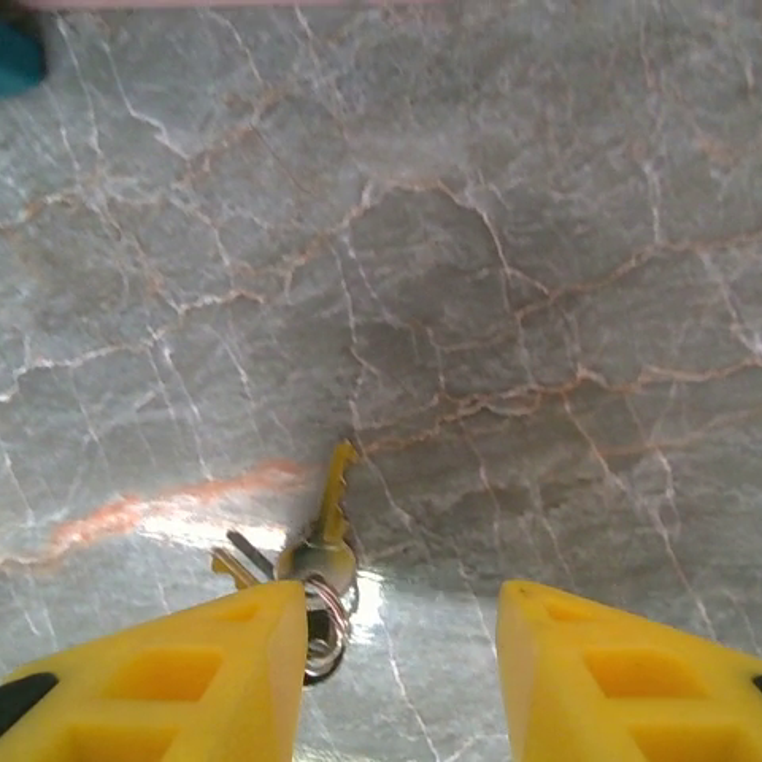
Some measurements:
Which direction along each gripper axis, and how far, to get the fingertips on the key near column 335, row 497? Reply in plain English.
Should be 1.2 centimeters to the left, 0.6 centimeters up and 1.9 centimeters forward.
